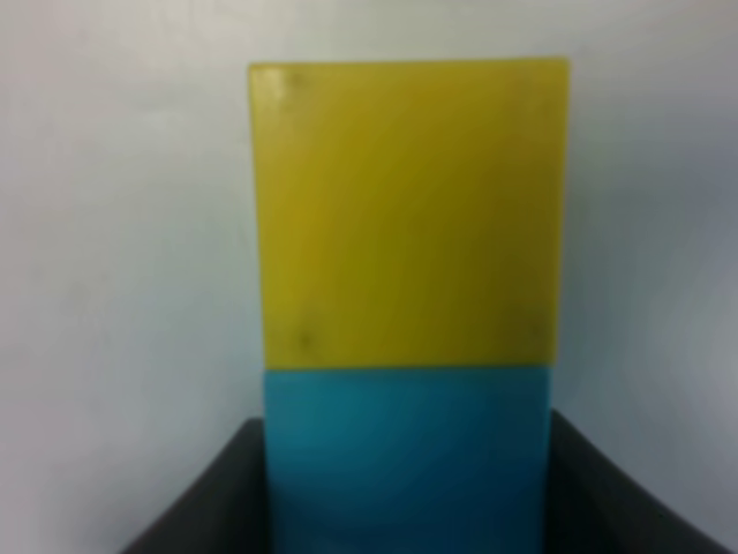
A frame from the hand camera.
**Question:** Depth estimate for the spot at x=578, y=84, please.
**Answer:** ~11.9 centimeters

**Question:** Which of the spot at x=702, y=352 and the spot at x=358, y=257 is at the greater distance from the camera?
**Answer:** The spot at x=702, y=352

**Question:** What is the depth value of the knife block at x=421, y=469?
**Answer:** I can't see the knife block here.

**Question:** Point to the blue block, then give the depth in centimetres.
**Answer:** x=403, y=451, 10.5 centimeters

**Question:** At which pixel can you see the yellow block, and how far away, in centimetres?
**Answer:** x=411, y=214, 9.7 centimeters

